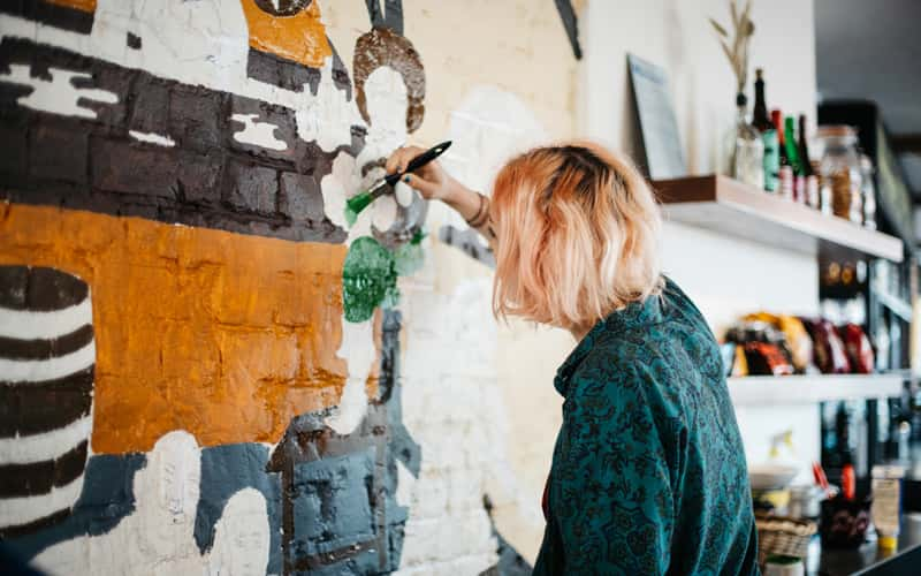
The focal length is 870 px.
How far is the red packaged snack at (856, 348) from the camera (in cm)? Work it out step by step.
Edges: (850, 323), (866, 374)
True size ≈ 21.8 cm
Size in pixels = √((866 − 850)² + (374 − 323)²) = 53 px
Distance = focal length × true size ÷ size in pixels = 870 × 21.8 ÷ 53 = 357.8 cm
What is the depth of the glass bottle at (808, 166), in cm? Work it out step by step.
Edges: (803, 114), (814, 208)
True size ≈ 36.9 cm
Size in pixels = √((814 − 803)² + (208 − 114)²) = 95 px
Distance = focal length × true size ÷ size in pixels = 870 × 36.9 ÷ 95 = 337.9 cm
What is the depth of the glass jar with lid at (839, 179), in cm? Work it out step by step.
Edges: (836, 125), (845, 219)
True size ≈ 36.1 cm
Size in pixels = √((845 − 836)² + (219 − 125)²) = 94 px
Distance = focal length × true size ÷ size in pixels = 870 × 36.1 ÷ 94 = 334.1 cm
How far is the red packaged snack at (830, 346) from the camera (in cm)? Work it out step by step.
Edges: (820, 318), (835, 373)
True size ≈ 22.4 cm
Size in pixels = √((835 − 820)² + (373 − 318)²) = 57 px
Distance = focal length × true size ÷ size in pixels = 870 × 22.4 ÷ 57 = 341.9 cm
